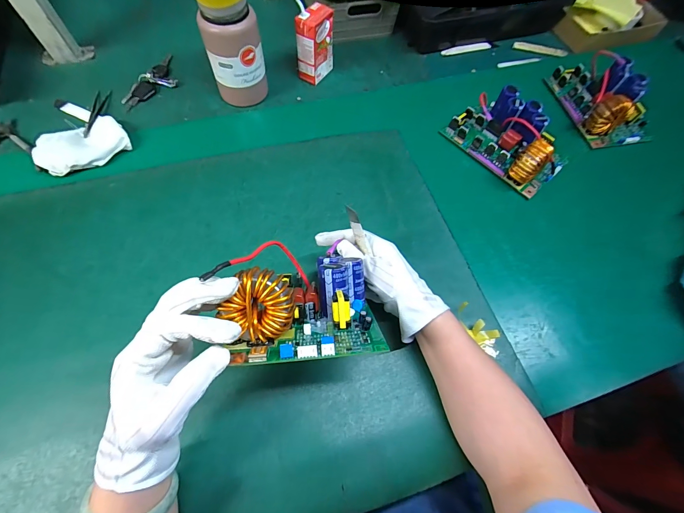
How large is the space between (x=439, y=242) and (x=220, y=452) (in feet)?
1.275

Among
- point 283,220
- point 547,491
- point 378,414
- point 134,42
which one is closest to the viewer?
point 547,491

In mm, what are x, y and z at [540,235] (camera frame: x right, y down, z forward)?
(309, -33, 498)

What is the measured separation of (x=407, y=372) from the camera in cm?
39.6

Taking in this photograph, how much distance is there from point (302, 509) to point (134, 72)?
0.760m

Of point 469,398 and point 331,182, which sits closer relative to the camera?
point 469,398

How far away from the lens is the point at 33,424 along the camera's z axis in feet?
1.147

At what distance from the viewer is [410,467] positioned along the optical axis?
0.354 m

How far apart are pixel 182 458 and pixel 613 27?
108.0cm

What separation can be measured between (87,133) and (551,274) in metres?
0.749

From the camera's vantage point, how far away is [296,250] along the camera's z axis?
458mm

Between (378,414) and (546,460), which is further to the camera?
(378,414)

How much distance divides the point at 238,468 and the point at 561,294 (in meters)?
0.469

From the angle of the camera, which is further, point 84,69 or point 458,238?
point 84,69

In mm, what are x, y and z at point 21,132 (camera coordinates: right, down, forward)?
(-529, -205, 525)

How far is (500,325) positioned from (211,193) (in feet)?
1.518

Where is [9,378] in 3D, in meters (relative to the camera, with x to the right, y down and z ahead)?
(-0.380, 0.139, 0.364)

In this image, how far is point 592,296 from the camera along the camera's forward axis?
1.476 feet

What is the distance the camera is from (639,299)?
1.470ft

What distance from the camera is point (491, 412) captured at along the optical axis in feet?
1.053

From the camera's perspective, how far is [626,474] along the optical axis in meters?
0.807

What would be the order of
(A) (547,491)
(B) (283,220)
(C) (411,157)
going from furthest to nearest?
(C) (411,157), (B) (283,220), (A) (547,491)

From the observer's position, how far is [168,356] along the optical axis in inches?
9.54
